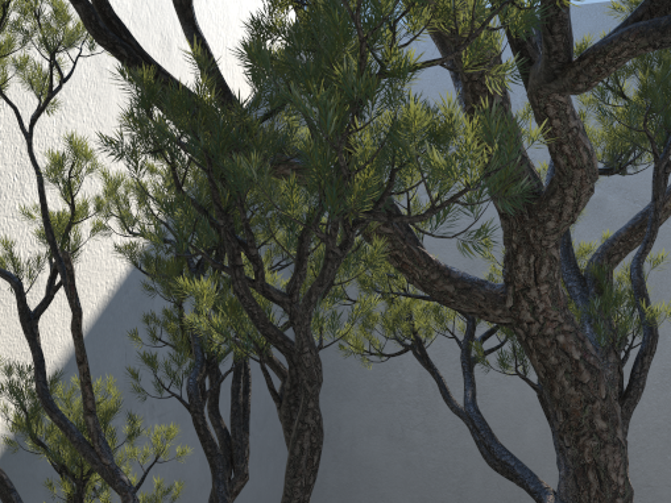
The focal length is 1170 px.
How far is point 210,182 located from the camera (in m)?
1.54

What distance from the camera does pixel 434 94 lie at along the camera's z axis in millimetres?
5172

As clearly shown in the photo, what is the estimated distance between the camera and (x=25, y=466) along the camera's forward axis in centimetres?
332

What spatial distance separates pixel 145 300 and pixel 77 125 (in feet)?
2.23

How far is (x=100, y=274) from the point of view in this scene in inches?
148

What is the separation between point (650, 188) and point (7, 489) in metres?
3.51

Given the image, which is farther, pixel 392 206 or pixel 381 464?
pixel 381 464

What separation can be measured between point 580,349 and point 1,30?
1.38m

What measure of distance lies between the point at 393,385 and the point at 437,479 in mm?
454

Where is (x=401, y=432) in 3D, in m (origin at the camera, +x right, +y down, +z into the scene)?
(0.29, 0.79, 5.06)

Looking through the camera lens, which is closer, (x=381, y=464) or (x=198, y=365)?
(x=198, y=365)

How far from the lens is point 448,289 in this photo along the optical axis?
2.03 meters

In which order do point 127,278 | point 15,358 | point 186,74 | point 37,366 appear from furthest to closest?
point 186,74, point 127,278, point 15,358, point 37,366

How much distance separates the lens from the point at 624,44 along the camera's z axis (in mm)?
1369

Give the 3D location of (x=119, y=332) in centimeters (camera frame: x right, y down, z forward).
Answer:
(-72, 27, 385)

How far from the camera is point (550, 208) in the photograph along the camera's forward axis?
185 centimetres

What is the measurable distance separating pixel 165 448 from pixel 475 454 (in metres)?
2.33

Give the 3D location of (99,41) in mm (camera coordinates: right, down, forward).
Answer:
(-357, -316, 1790)

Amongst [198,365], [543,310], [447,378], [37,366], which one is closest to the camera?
[543,310]

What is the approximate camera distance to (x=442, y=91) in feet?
16.9

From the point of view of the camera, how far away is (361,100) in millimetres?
1312

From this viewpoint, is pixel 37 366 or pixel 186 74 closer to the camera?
pixel 37 366

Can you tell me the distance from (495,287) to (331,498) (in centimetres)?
329
